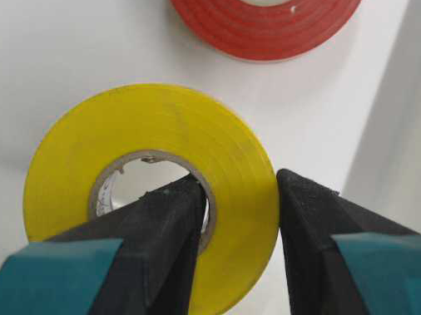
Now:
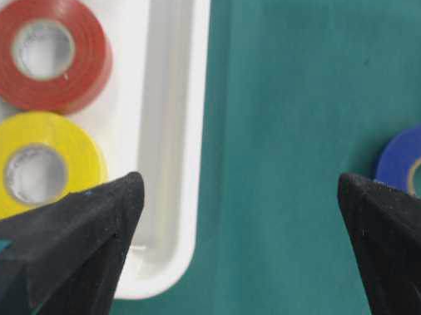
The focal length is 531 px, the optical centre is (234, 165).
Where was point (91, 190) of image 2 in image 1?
on the gripper
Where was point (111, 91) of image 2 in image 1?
[340, 40]
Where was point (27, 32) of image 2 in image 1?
out of view
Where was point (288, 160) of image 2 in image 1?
out of view
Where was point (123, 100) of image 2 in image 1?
[354, 61]
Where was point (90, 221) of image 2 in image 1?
on the gripper
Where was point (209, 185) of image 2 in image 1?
out of view
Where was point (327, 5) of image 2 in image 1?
out of view
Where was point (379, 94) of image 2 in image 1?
out of view
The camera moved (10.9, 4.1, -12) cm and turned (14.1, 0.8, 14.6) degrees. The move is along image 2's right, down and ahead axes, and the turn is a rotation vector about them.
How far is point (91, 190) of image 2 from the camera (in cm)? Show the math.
Same point in image 1: it moves with the camera, so can't triangulate
Estimated depth ≈ 13.9 cm
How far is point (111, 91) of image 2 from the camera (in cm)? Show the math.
Same point in image 1: (340, 40)
Lens distortion: small
Without the rotation = (340, 40) rotated by (-14.1, -0.8, -14.6) degrees = (312, 151)
Parallax in x = 312 − 111 = 201 px
Pixels from centre = 312 − 234 = 78 px
Depth = (focal length × move right − pixels from centre × move ahead) ÷ parallax = (531 × 10.9 − 78 × (-12)) ÷ 201 = (5787.9 − (-936)) ÷ 201 = 6723.9 ÷ 201 = 33.5 cm
